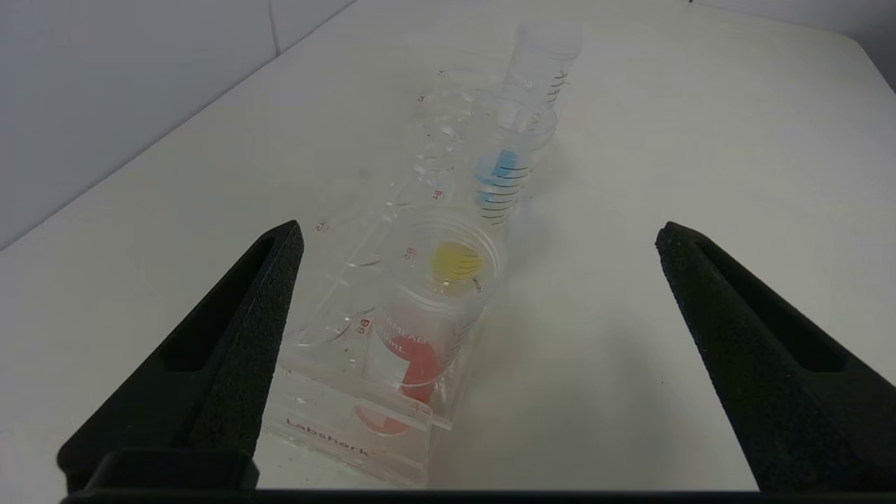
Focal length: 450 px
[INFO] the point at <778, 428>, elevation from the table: 0.138 m
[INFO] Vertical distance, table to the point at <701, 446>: 0.000 m
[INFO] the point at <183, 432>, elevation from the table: 0.141 m
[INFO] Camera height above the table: 0.209 m
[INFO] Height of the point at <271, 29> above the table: 0.023 m
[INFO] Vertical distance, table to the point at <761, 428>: 0.133 m
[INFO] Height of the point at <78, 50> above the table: 0.073 m
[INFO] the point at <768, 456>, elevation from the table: 0.132 m
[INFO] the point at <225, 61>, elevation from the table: 0.021 m
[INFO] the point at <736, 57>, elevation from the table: 0.000 m
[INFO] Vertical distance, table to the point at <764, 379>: 0.140 m
